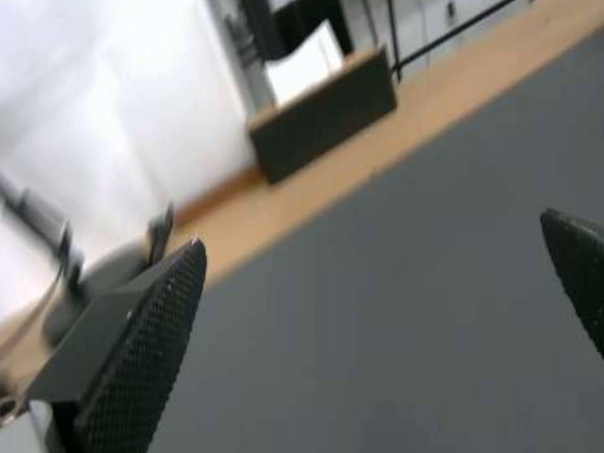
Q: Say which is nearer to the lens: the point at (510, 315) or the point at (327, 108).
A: point at (510, 315)
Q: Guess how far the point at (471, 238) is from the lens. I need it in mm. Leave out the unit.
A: 368
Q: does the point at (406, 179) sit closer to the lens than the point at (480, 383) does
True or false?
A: false
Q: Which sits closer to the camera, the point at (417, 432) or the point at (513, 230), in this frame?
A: point at (417, 432)
